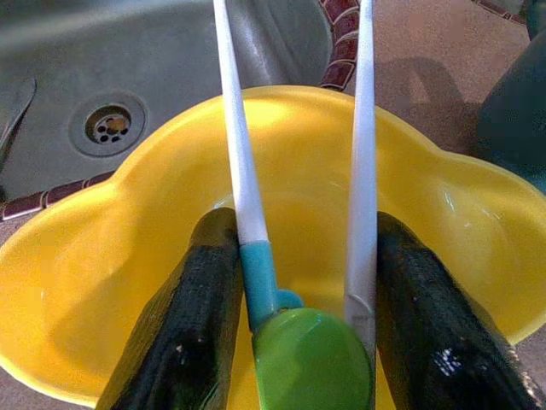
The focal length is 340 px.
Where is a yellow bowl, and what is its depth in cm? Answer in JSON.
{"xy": [86, 264], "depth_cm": 10.6}
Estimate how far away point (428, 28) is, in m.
0.203
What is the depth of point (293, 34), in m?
0.286
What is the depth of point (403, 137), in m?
0.101
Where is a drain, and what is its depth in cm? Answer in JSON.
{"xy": [107, 124], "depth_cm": 38.0}
